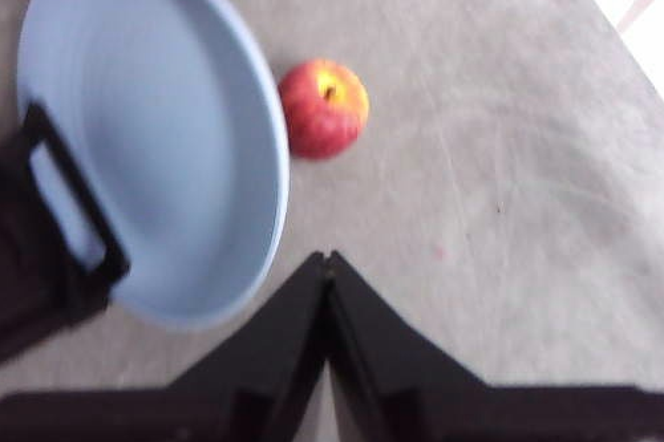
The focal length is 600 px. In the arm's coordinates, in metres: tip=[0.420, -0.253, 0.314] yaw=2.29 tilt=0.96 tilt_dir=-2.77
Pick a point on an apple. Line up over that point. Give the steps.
Apple: at (322, 94)
Going straight down, the gripper lands at: (107, 426)
Error right in the picture ≈ 0.102 m
Error up in the picture ≈ 0.219 m
Picture right, in the arm's axes = (cos(yaw), sin(yaw)) = (cos(2.29), sin(2.29)) = (-0.659, 0.752)
Picture up, in the arm's axes = (-sin(yaw), cos(yaw)) = (-0.752, -0.659)
Move = error right × picture right + error up × picture up = 0.102 × (-0.659, 0.752) + 0.219 × (-0.752, -0.659) = (-0.232, -0.068) m
Target = tip + move = (0.420, -0.253) + (-0.232, -0.068) = (0.188, -0.321) m
Distance to move = √((-0.232)² + (-0.068)²) = 0.242 m
Lined up to begin with (within 0.02 m)? 0.242 ≥ 0.02, so no
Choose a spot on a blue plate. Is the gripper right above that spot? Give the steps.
Blue plate: at (148, 72)
Going straight down, the gripper lands at: (107, 426)
Error right in the picture ≈ -0.025 m (measured in the arm's xy plane; from this camera angle, the point appears right of the landing spot)
Error up in the picture ≈ 0.168 m
Picture right, in the arm's axes = (cos(yaw), sin(yaw)) = (cos(2.29), sin(2.29)) = (-0.659, 0.752)
Picture up, in the arm's axes = (-sin(yaw), cos(yaw)) = (-0.752, -0.659)
Move = error right × picture right + error up × picture up = -0.025 × (-0.659, 0.752) + 0.168 × (-0.752, -0.659) = (-0.110, -0.130) m
Target = tip + move = (0.420, -0.253) + (-0.110, -0.130) = (0.310, -0.383) m
Distance to move = √((-0.110)² + (-0.130)²) = 0.170 m
Lined up (within 0.02 m)? 0.170 ≥ 0.02, so no
